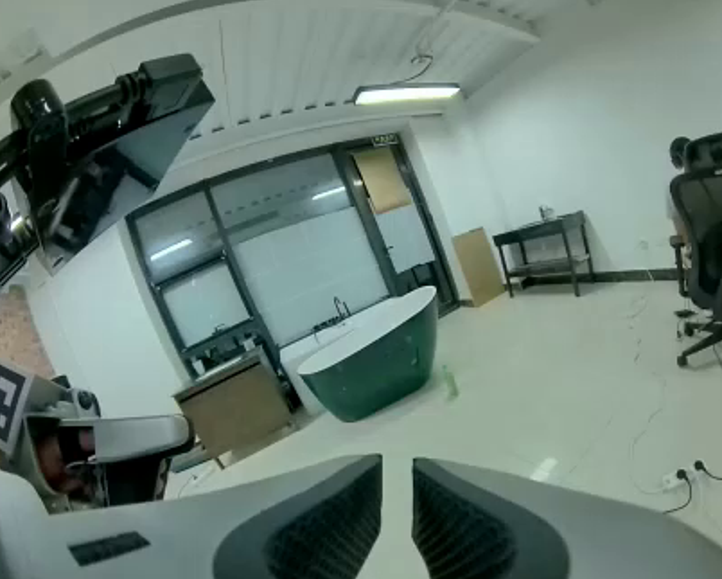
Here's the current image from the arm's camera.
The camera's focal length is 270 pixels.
So which is further, the surface at column 282, row 164 or the surface at column 320, row 405? -> I think the surface at column 282, row 164.
Can you tell how far the surface at column 205, row 308 is from the camera (meters)? -> Somewhere near 2.63 m.
Hey, which is nearer the camera, the surface at column 421, row 320 or the surface at column 413, row 148? -> I'd say the surface at column 421, row 320.
Find the distance between the surface at column 424, row 256 and the camera. (in meters) -> Estimated at 3.41 m.
What is the Euclidean distance between the surface at column 413, row 148 and the surface at column 205, row 308 (meters)? -> roughly 3.01 m
Camera distance of the surface at column 519, row 285 (meters)? -> Its depth is about 3.15 m.
